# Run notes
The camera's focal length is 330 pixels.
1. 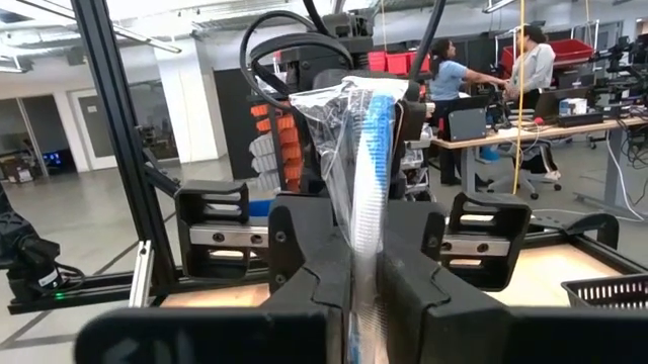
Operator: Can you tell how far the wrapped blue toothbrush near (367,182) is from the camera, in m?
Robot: 0.089 metres
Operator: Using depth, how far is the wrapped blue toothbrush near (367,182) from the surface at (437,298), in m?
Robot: 0.037 metres
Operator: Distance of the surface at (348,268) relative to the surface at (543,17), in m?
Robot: 5.594 metres
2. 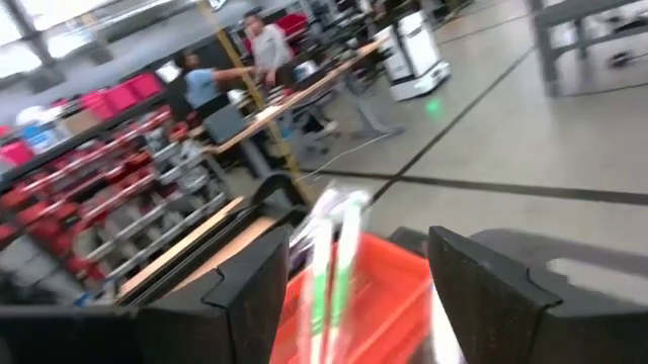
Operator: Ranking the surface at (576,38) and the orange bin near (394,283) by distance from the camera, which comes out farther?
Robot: the surface at (576,38)
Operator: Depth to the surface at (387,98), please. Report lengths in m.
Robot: 3.784 metres
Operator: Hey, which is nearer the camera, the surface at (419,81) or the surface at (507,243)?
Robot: the surface at (507,243)
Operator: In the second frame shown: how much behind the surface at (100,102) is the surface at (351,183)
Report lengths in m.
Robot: 0.749 metres
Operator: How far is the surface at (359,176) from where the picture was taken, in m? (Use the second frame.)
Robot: 2.566 metres
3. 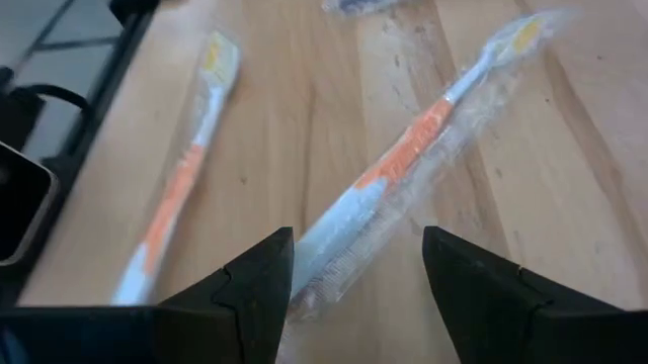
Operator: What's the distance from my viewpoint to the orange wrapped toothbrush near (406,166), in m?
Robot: 0.132 metres
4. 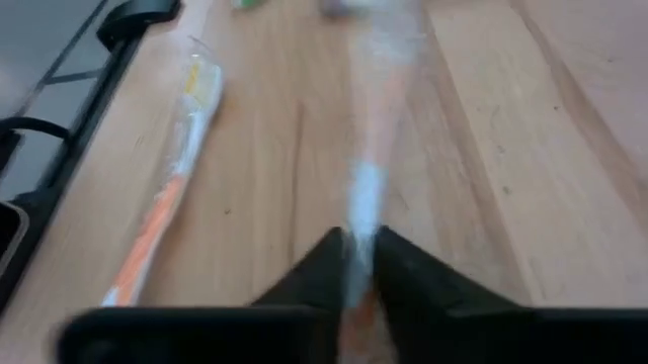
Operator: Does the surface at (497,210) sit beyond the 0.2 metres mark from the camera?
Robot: no
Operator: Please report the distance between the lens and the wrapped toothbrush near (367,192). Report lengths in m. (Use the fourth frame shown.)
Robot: 0.101 metres
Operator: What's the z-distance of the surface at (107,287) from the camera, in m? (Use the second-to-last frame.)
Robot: 0.123 metres
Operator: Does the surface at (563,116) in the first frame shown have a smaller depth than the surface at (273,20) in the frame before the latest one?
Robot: no
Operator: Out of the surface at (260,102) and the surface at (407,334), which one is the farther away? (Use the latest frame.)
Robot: the surface at (260,102)
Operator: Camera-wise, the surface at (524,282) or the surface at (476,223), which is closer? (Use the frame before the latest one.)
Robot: the surface at (524,282)
